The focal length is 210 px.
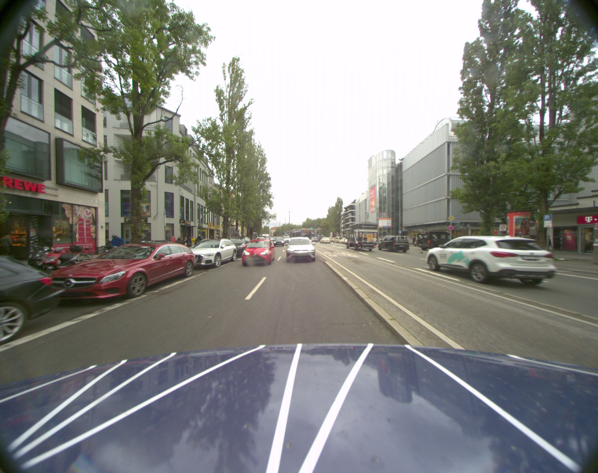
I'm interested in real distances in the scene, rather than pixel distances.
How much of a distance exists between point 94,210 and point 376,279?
2230 centimetres

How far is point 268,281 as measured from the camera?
810 centimetres

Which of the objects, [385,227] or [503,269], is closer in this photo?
[503,269]

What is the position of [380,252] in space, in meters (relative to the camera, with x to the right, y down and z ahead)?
(8.72, 1.49, 22.76)

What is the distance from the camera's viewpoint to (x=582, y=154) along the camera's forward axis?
13367 millimetres

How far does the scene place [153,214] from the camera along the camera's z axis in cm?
2803

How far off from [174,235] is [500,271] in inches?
1306

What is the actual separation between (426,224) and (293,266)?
41.0 metres

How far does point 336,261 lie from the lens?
13083 mm

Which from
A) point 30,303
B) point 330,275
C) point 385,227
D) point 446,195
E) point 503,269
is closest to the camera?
point 30,303

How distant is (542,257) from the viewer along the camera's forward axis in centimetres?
570

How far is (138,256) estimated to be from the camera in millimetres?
7369

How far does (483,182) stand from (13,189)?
3468cm

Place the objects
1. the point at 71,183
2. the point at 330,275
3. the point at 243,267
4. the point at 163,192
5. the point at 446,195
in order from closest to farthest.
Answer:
the point at 330,275 < the point at 243,267 < the point at 71,183 < the point at 163,192 < the point at 446,195

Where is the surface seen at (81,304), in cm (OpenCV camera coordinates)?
(-500, 150, 480)

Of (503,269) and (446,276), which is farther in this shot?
(446,276)

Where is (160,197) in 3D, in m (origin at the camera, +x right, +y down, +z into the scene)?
(-18.70, -5.54, 28.11)

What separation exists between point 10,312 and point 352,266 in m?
10.7

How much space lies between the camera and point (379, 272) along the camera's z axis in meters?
9.24

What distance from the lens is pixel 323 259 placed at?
13.9 meters

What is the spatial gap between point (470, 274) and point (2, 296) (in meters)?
11.8

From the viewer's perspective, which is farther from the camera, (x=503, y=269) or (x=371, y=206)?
(x=371, y=206)

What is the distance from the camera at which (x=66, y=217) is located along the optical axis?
1505 centimetres
